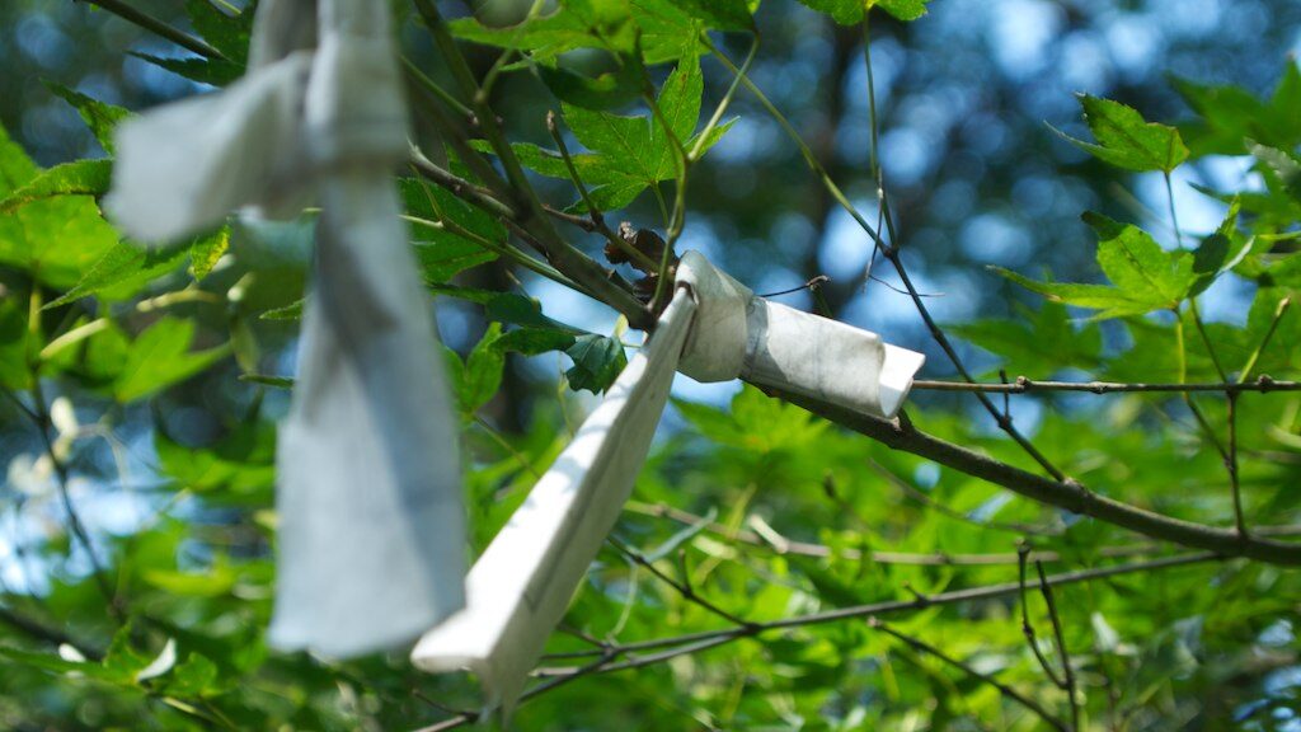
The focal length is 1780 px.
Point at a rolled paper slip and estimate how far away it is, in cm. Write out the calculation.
Position in the image: (559, 526)
Edges: (474, 671), (693, 296)
Apparent size = √((693 − 474)² + (671 − 296)²) = 434 px
Real size ≈ 7.5 cm
Depth = focal length × real size / apparent size = 1780 × 7.5 / 434 = 30.8 cm
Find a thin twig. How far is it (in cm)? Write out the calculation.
Position in the image: (900, 267)
Edges: (708, 41), (1055, 478)
Apparent size = √((1055 − 708)² + (478 − 41)²) = 558 px
Real size ≈ 13.0 cm
Depth = focal length × real size / apparent size = 1780 × 13.0 / 558 = 41.5 cm
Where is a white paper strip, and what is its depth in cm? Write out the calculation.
Position in the image: (367, 442)
Edges: (364, 650), (371, 173)
Apparent size = √((371 − 364)² + (650 − 173)²) = 477 px
Real size ≈ 7.2 cm
Depth = focal length × real size / apparent size = 1780 × 7.2 / 477 = 26.9 cm
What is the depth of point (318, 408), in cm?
27.0
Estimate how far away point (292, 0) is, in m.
0.296
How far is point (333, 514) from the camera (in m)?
0.265
